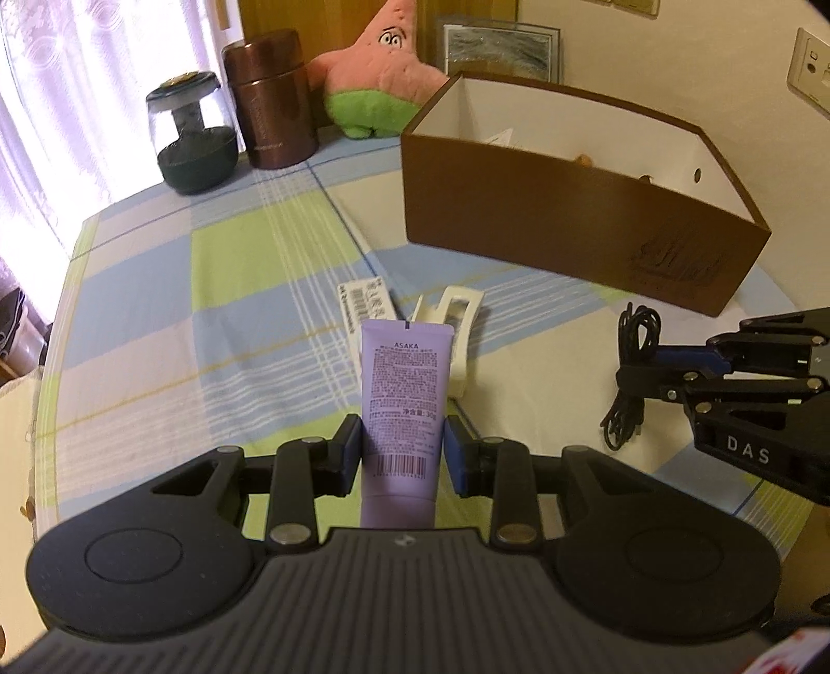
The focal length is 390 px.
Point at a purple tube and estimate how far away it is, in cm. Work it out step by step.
Position in the image: (404, 356)
Edge pixels: (363, 424), (442, 424)
Apparent size = 442 − 363 = 79 px
Real size ≈ 3.1 cm
Distance = focal length × real size ÷ apparent size = 390 × 3.1 ÷ 79 = 15.3 cm
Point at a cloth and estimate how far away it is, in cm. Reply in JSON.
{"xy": [223, 340], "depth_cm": 30.8}
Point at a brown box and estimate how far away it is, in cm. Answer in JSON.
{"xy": [681, 237], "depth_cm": 25.7}
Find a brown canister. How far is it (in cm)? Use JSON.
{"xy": [263, 69], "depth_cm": 38.3}
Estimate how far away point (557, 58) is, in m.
0.50
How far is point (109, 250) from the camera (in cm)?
40.1
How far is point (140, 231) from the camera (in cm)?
42.0
